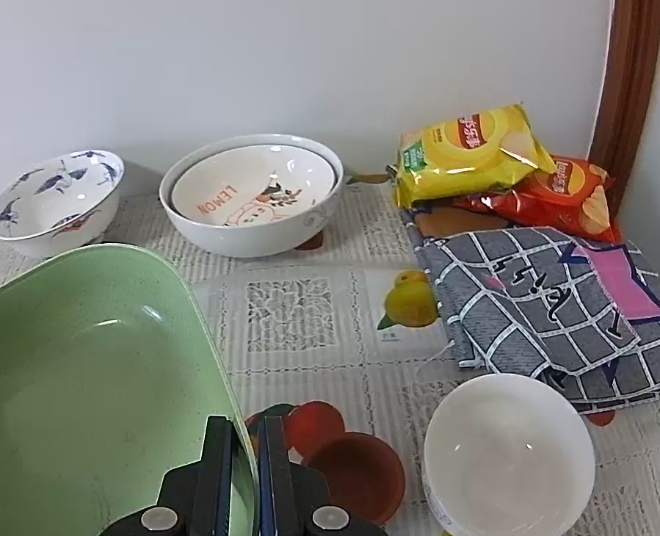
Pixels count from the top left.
the plain white bowl at (506, 462) camera range - 298mm
the point at (76, 85) farther than the folded checked cloth at (564, 315) by - 95mm
distance the folded checked cloth at (564, 315) to the plain white bowl at (506, 462) - 153mm
